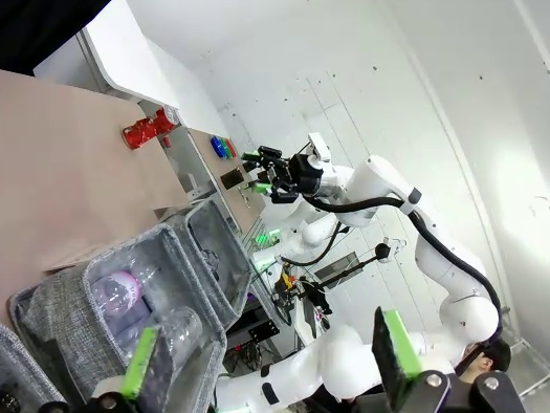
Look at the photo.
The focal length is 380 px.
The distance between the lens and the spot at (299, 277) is 2.46 m.
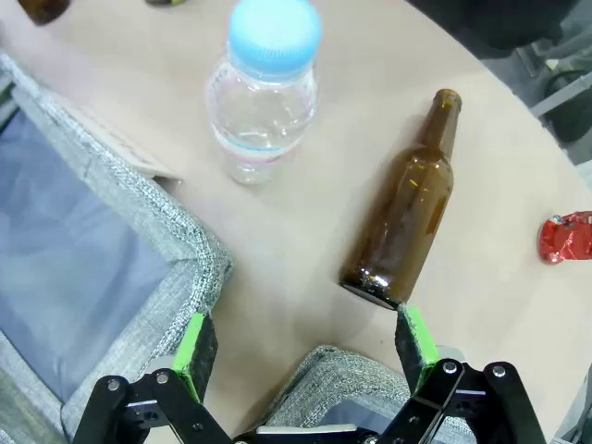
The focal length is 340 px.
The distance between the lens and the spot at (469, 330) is 0.27 m.
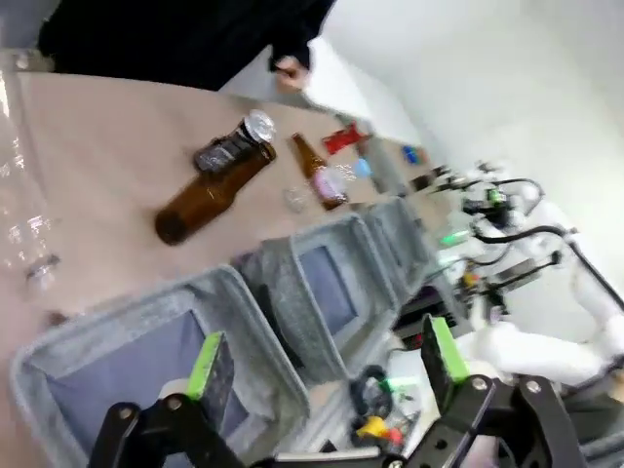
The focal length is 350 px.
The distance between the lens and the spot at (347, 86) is 1.48 m.
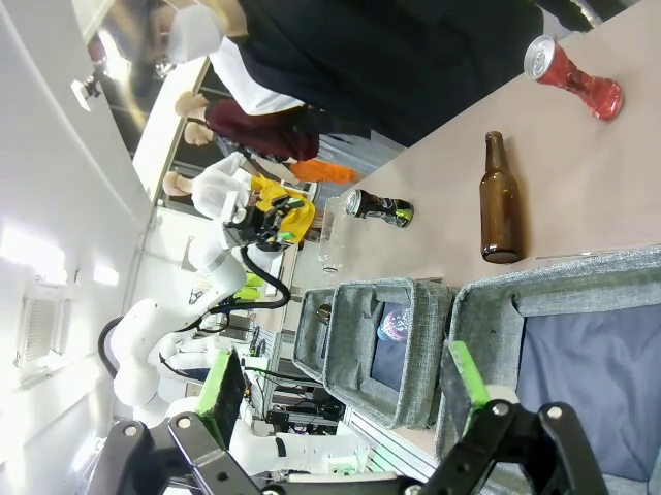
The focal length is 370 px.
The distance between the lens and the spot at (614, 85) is 0.30 m.
